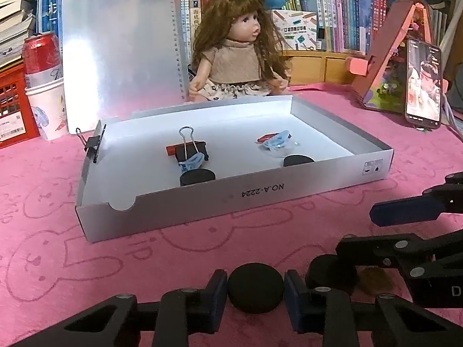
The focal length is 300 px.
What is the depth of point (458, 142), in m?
0.43
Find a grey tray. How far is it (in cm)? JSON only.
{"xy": [278, 193], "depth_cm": 24.8}
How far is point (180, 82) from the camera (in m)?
0.47
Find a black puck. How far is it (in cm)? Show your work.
Location: (255, 287)
Endpoints: (256, 262), (256, 314)
Span in the image = 314 − 262 = 52 px
Real span ≈ 3.0 cm
Distance = focal length × real span ÷ span in the image = 300 × 3.0 ÷ 52 = 17.3 cm
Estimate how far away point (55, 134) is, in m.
0.40
